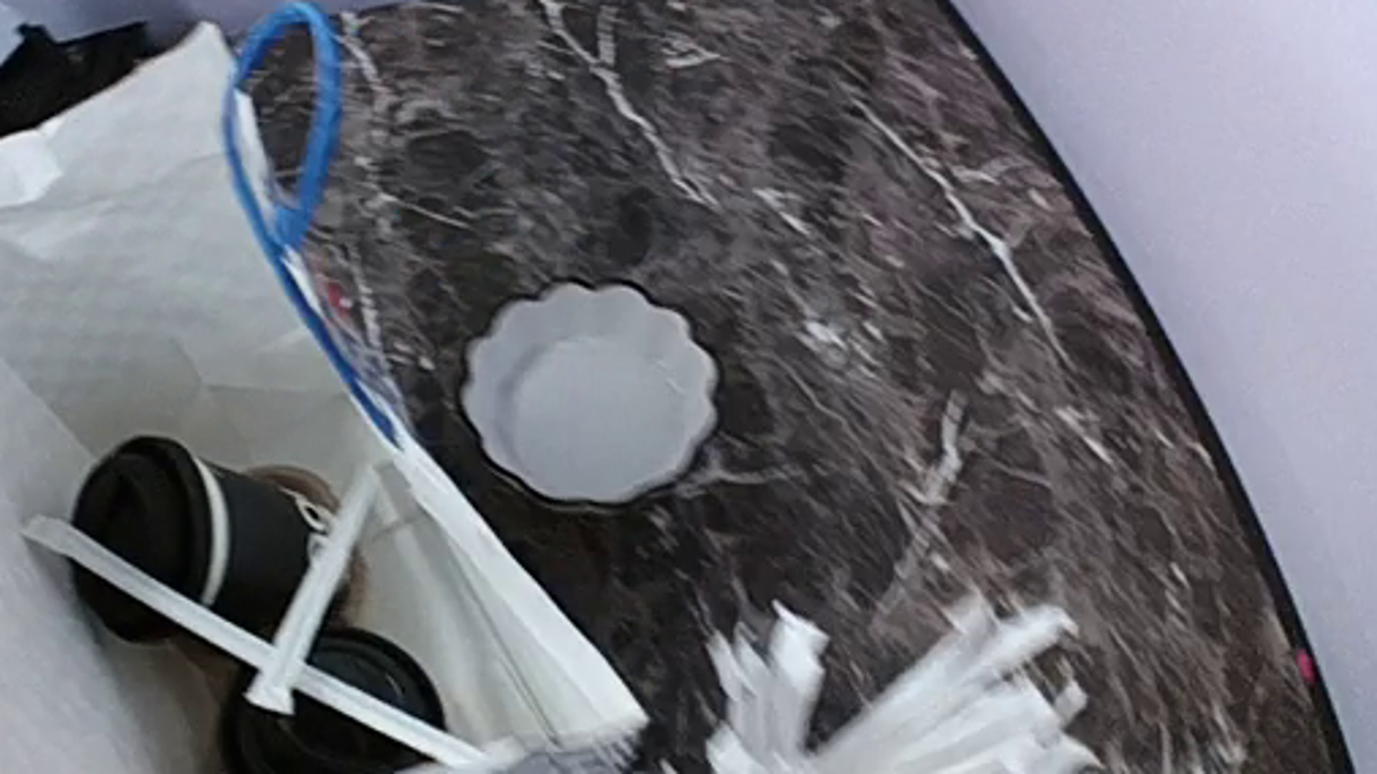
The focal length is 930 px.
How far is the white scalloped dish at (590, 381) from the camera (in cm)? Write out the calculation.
Real size ≈ 13.4 cm
Edges: (463, 393), (710, 393)
Size in pixels = 710 - 463 = 247 px
Depth = focal length × real size / size in pixels = 930 × 13.4 / 247 = 50.5 cm
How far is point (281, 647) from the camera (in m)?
0.33
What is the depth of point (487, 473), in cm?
51.7
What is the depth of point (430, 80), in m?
0.68
